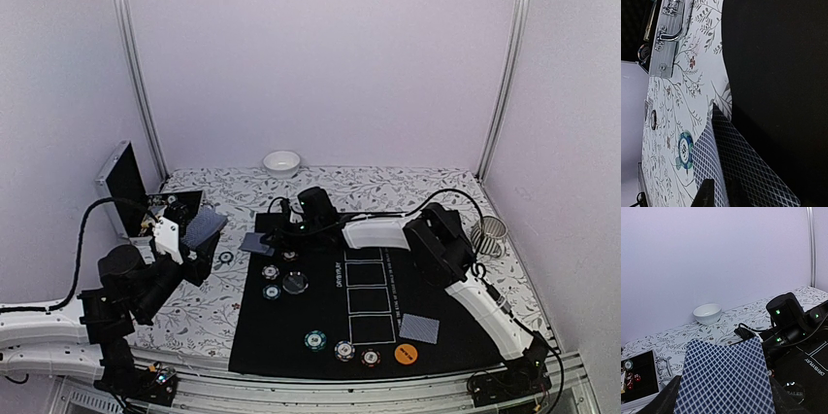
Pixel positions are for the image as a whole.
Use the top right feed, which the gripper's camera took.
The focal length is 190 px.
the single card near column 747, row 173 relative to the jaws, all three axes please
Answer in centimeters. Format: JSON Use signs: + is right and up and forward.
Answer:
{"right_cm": 1.4, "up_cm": 1.1, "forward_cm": -0.1}
